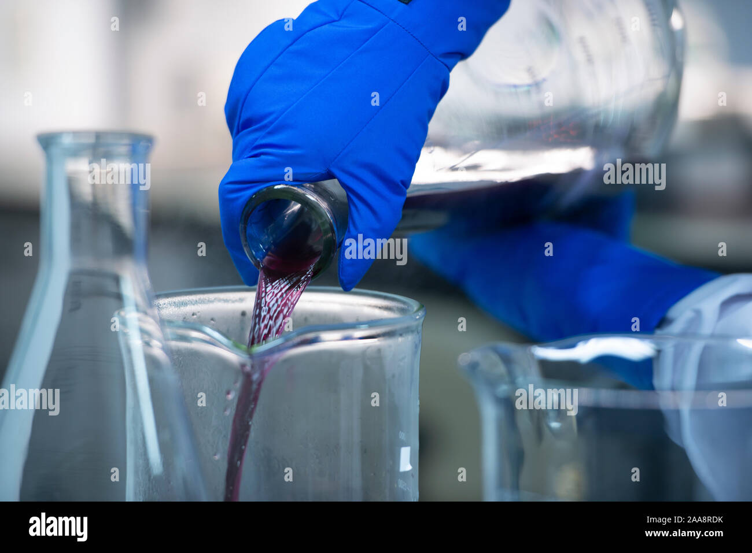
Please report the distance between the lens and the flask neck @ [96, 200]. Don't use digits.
Thirty-six centimetres.

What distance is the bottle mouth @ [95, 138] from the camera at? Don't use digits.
Thirty-six centimetres.

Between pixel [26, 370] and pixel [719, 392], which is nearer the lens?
Pixel [719, 392].

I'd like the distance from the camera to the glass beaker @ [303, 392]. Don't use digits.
Thirty-eight centimetres.

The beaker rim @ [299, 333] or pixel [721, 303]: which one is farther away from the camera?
Pixel [721, 303].

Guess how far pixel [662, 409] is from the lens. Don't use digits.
Thirty-two centimetres.

